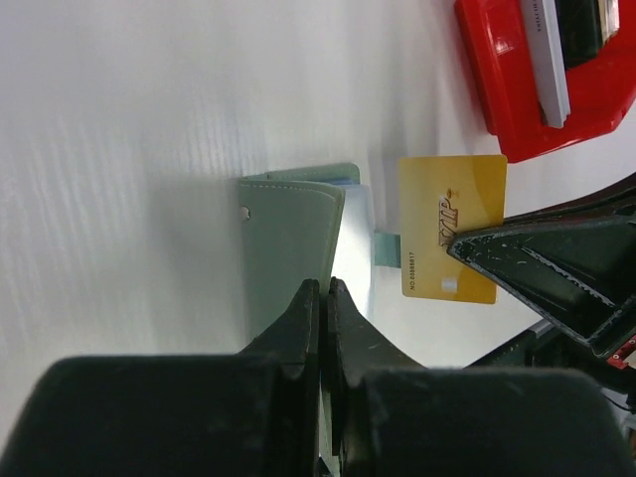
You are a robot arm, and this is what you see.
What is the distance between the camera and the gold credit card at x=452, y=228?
about 0.209 metres

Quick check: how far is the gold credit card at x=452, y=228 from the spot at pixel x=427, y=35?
about 0.126 metres

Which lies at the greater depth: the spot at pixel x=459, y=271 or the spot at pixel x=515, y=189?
the spot at pixel x=515, y=189

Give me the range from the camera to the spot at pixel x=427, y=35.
about 0.241 metres

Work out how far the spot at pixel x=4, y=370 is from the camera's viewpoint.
about 0.137 metres

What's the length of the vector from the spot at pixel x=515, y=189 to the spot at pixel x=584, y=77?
about 0.096 metres

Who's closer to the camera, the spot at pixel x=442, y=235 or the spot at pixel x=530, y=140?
the spot at pixel x=442, y=235

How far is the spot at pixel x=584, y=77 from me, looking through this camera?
about 0.288 metres

